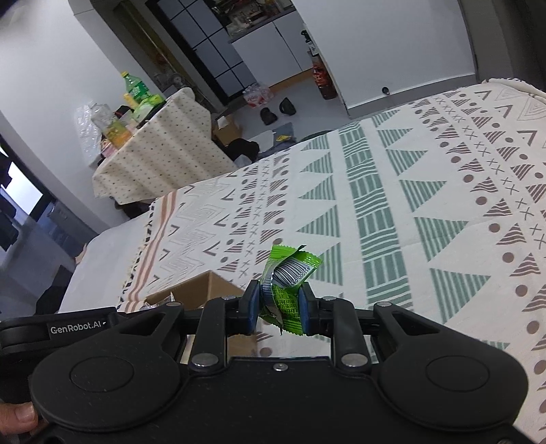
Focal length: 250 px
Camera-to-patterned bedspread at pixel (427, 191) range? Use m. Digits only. 0.330
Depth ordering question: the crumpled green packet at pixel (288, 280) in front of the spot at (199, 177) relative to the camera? Yes.
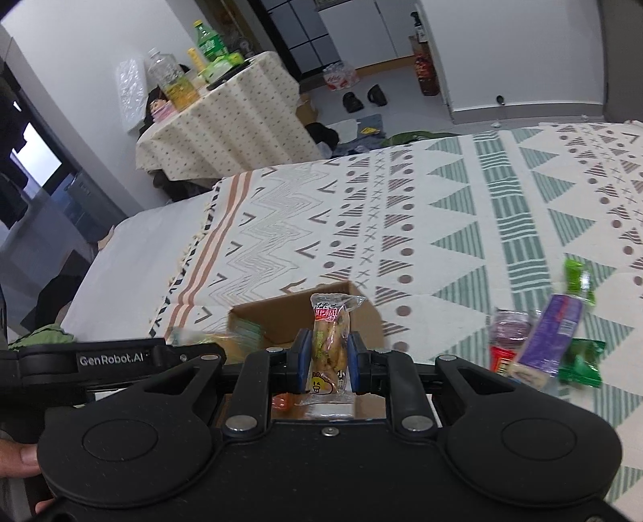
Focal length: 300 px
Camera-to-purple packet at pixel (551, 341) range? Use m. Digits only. 0.214
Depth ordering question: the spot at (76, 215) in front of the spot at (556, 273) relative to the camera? No.
